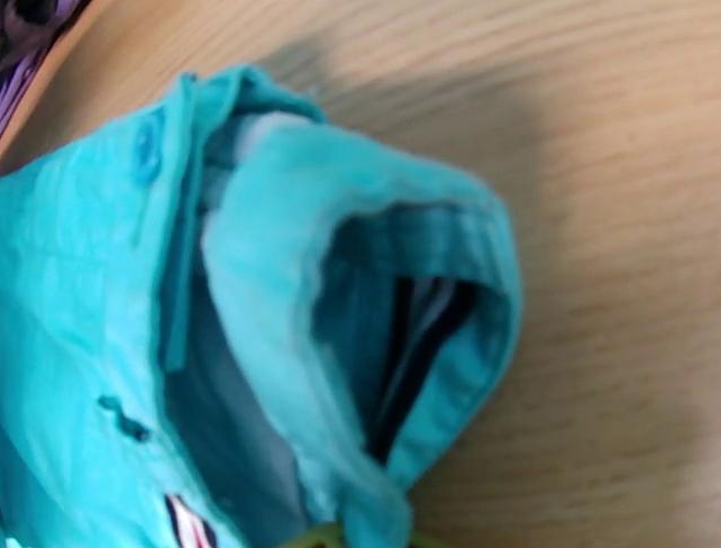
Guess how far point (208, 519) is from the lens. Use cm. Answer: 8.6 cm or so.
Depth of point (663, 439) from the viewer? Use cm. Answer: Close to 6.8 cm.
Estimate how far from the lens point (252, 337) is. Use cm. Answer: I'd say 6.6 cm.
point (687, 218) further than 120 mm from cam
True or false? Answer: False.
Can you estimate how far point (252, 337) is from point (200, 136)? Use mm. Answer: Roughly 42 mm in a straight line.
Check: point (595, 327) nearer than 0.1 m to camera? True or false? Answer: True.
